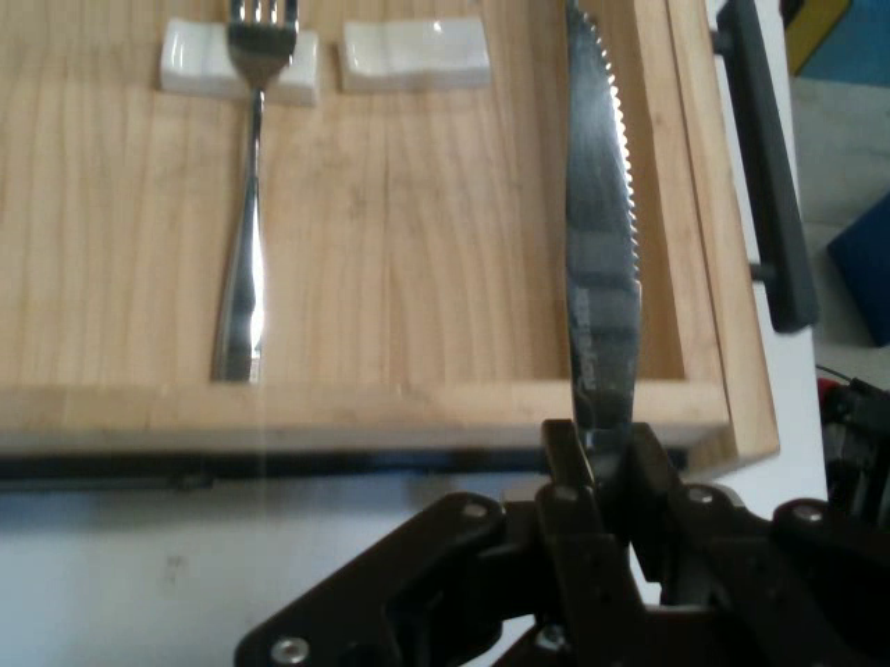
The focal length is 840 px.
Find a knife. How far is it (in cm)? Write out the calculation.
Location: (601, 223)
Opposite edges: (566, 248), (636, 248)
Apparent size = 636 - 566 = 70 px
Physical size ≈ 1.4 cm
Distance = focal length × physical size / apparent size = 840 × 1.4 / 70 = 16.8 cm
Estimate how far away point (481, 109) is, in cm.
43.9
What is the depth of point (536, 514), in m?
0.141
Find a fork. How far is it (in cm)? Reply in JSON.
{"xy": [260, 38], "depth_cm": 40.9}
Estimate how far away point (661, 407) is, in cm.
30.1
